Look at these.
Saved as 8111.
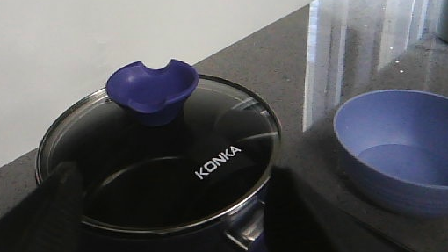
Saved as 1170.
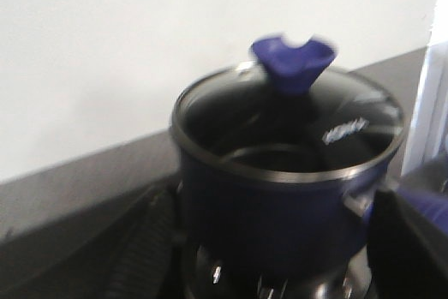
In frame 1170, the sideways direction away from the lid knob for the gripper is left.
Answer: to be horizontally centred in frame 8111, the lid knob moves right.
